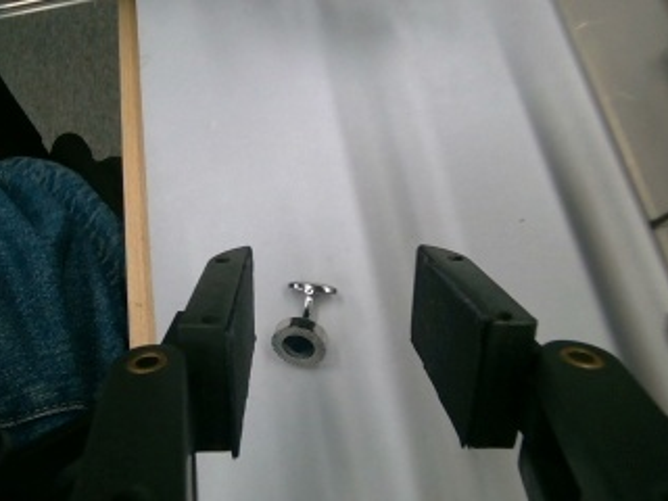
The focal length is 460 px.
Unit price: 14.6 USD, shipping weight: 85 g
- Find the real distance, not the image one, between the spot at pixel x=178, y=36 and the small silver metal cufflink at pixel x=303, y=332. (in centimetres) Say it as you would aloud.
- fifteen centimetres
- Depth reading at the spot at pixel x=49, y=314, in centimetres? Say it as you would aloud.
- eighteen centimetres
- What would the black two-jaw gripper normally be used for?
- It's used for grasping and holding objects.
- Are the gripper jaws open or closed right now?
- The jaws are open, with a clear gap between them.
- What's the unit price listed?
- The unit price is 14.6 USD.
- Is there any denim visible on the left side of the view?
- Yes, there's blue denim at the left edge.
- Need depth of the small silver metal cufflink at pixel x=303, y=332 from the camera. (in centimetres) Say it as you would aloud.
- fifteen centimetres
